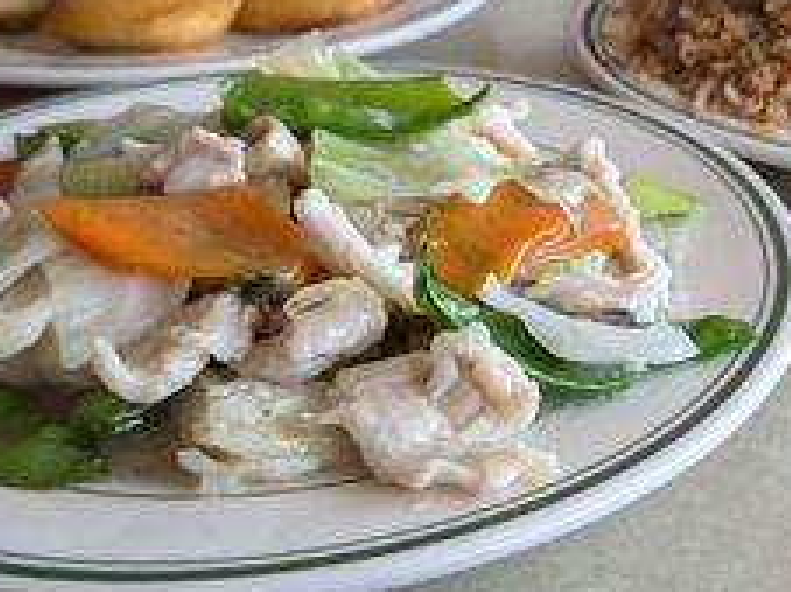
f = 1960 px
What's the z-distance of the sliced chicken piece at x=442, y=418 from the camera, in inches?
18.8 inches
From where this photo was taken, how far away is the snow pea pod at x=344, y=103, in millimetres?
573 millimetres
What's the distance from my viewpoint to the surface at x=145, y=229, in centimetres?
51.1 centimetres
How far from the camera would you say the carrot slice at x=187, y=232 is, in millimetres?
511 millimetres
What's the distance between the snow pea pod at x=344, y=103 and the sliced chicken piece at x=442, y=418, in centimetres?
13.4 centimetres
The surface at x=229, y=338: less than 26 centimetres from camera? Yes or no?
no
